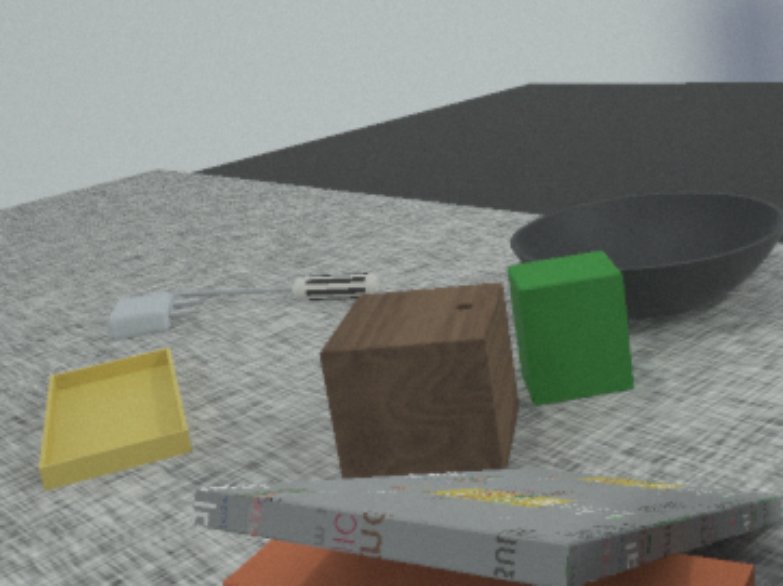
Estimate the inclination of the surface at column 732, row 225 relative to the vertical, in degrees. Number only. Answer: 37
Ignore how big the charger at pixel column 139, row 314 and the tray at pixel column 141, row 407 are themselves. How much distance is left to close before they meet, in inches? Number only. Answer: 2
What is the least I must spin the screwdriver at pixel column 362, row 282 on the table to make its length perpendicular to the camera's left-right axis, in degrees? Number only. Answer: 68
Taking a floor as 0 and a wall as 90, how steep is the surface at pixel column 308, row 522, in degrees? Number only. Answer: 64
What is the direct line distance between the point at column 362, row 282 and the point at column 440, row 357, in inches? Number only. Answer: 9
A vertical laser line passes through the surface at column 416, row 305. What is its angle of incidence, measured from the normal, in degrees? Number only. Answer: 0
